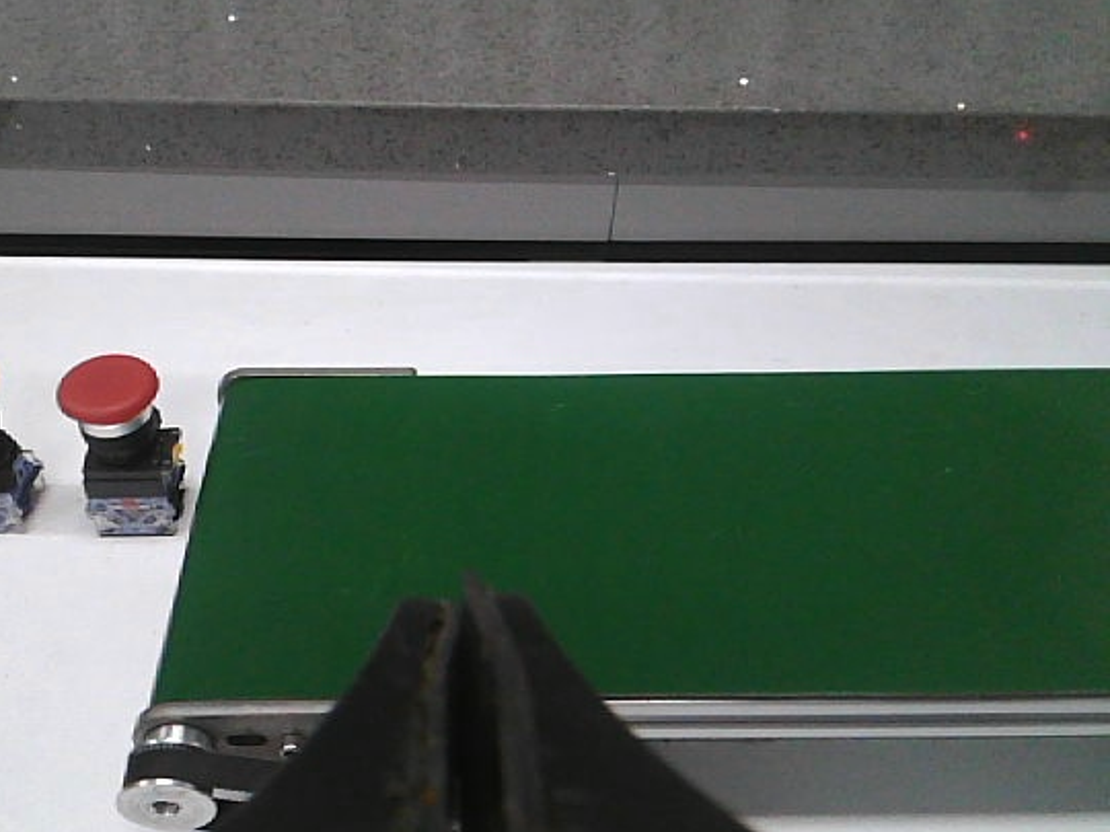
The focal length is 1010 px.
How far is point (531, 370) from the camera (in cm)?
51.8
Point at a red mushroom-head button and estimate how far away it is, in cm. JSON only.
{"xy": [107, 389], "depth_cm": 39.4}
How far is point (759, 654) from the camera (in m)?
0.31
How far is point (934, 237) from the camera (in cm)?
58.6
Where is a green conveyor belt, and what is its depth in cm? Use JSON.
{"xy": [714, 533], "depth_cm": 34.7}
